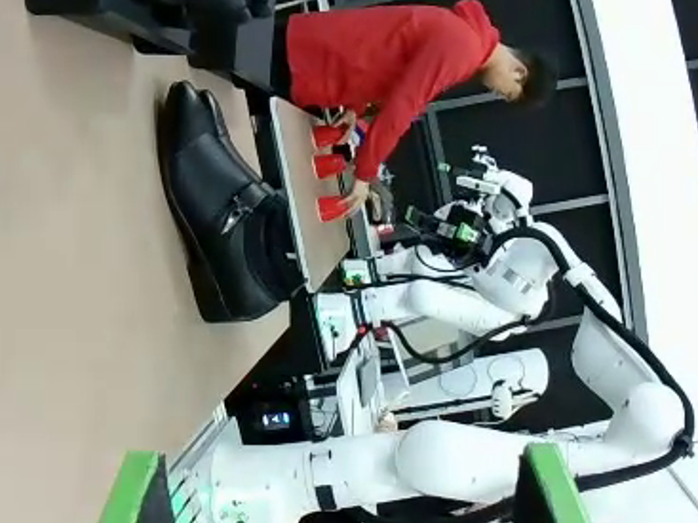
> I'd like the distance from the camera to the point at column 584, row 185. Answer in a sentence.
From where the picture was taken, the point at column 584, row 185 is about 490 centimeters away.
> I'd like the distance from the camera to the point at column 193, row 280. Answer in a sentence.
From where the picture was taken, the point at column 193, row 280 is about 74 centimeters away.
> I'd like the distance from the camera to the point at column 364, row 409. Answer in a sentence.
From where the picture was taken, the point at column 364, row 409 is about 252 centimeters away.
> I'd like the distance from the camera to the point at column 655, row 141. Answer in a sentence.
From where the picture was taken, the point at column 655, row 141 is about 447 centimeters away.
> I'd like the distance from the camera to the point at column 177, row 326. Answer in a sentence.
From where the picture was taken, the point at column 177, row 326 is about 67 centimeters away.
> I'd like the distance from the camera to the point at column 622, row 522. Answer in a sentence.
From where the picture was taken, the point at column 622, row 522 is about 384 centimeters away.
